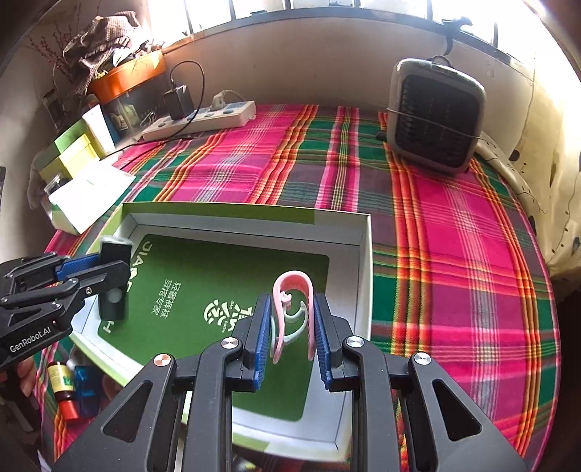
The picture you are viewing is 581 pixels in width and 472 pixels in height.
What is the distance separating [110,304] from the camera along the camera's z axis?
12.8 centimetres

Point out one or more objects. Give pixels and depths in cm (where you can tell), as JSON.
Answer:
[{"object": "pink clip", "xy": [294, 312]}, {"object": "grey heater", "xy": [435, 116], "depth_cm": 17.7}, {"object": "red cap", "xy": [69, 411]}]

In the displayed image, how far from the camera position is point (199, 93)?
47.2 cm

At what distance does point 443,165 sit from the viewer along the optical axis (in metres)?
0.211

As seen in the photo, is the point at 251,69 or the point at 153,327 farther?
the point at 251,69

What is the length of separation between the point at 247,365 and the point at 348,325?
0.048 m

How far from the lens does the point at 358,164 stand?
23.8 cm

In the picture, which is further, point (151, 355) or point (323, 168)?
point (323, 168)

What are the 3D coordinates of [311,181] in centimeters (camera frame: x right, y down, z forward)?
(2.4, -6.5, 22.6)

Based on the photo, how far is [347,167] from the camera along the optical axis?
23.8 centimetres

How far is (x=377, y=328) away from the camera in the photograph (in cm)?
13.2

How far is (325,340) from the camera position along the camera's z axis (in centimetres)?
8.3

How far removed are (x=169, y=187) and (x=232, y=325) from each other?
205mm

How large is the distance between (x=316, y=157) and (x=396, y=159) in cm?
10.5

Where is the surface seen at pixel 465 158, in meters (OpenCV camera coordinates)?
(0.209, -0.101, 0.188)

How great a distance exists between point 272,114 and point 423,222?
32.4 cm

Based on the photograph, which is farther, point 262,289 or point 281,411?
point 262,289

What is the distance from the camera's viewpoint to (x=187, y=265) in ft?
0.572
